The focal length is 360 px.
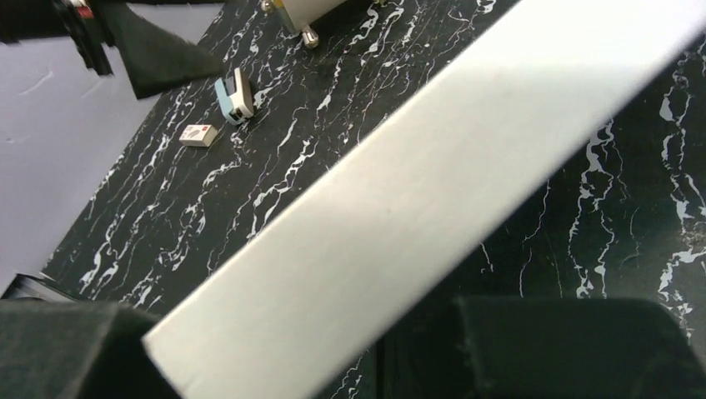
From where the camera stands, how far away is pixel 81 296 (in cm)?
49.3

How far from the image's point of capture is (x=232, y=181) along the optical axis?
491mm

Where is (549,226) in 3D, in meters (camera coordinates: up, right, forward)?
(-0.024, 0.170, 0.309)

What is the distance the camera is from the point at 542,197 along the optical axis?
32.4 cm

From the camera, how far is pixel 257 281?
4.04 inches

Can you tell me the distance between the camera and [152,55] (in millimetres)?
298

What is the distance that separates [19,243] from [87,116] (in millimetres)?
223

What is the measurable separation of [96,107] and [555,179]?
0.70 m

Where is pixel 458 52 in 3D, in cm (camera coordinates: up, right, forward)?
(18.5, 13.2, 45.3)

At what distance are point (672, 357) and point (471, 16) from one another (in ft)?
1.73

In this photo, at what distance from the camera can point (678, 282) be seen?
258 mm

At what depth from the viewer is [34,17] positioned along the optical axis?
0.733 feet

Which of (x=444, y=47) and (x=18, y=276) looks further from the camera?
(x=18, y=276)

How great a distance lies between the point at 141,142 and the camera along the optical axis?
631 mm

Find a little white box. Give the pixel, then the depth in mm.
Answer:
(197, 134), 550 mm

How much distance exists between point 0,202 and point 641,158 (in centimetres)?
79.0

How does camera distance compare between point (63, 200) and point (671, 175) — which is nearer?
point (671, 175)

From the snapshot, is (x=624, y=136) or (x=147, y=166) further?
(x=147, y=166)
